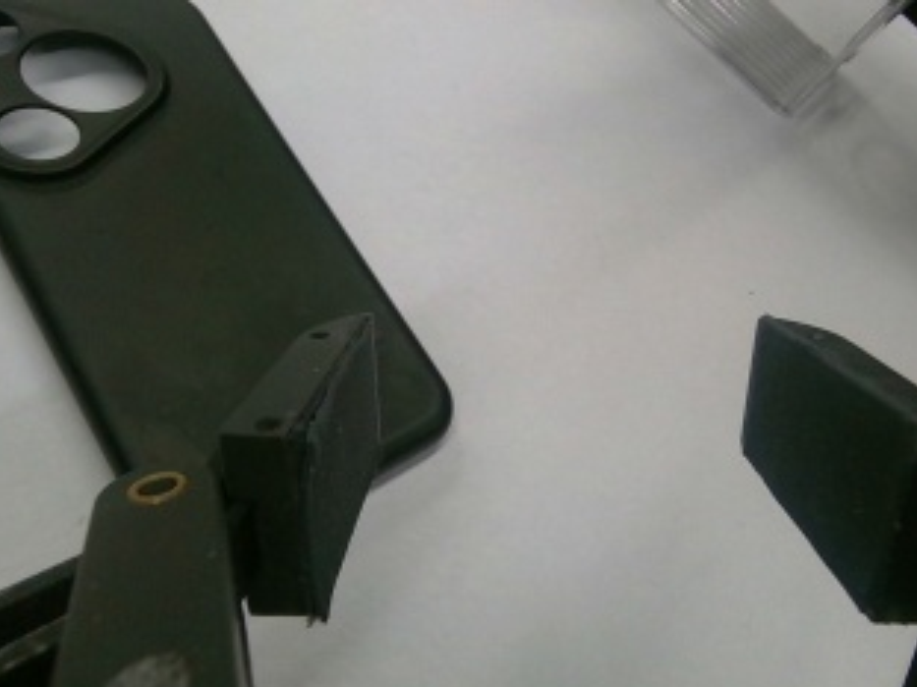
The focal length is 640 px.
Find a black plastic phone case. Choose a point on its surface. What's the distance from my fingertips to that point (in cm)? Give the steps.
Where the fingertips would meet: pixel (556, 390), depth ≈ 11.2 cm
Black plastic phone case: pixel (178, 252), depth ≈ 15.8 cm
Forward = object depth - fingertip depth = 15.8 - 11.2 = 4.6 cm
Right of the fingertips ≈ -9.0 cm
Down from the fingertips ≈ -3.2 cm
Total distance = √(forward² + right² + down²) = √(4.6² + (-9.0)² + (-3.2)²) = 10.6 cm
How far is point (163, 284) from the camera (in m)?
0.154
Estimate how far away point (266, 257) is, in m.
0.167
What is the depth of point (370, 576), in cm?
15.1
